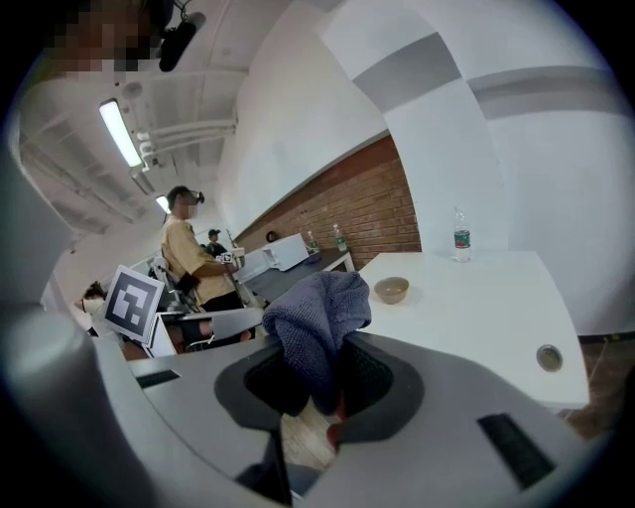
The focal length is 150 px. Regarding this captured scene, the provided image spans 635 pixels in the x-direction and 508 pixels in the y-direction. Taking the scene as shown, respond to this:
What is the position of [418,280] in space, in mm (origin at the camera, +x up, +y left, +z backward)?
(-97, -362, -498)

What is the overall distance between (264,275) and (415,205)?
1.347 m

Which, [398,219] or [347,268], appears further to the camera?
[347,268]

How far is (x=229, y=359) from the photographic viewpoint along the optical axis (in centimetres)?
5.7

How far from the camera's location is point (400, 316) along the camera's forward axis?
0.384 metres

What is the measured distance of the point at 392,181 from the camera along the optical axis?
818 millimetres

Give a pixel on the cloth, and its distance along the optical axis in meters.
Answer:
(319, 323), 0.084 meters

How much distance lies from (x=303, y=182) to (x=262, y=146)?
0.762 meters

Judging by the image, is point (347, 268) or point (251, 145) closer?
point (347, 268)

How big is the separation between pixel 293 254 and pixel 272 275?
10.68 inches

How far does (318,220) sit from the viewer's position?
1.438m

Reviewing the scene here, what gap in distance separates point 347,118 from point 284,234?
1609 millimetres

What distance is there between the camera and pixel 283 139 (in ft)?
3.673

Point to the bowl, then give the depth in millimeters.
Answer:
[391, 289], 480 millimeters

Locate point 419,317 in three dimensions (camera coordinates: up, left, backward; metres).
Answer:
(-0.171, -0.268, -0.350)

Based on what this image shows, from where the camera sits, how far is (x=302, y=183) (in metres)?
1.222

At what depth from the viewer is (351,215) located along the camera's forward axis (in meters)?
1.147

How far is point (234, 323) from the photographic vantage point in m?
0.141

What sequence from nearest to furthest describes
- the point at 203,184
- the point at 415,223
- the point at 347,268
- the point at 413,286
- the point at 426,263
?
the point at 413,286
the point at 426,263
the point at 415,223
the point at 347,268
the point at 203,184

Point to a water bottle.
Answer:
[460,241]
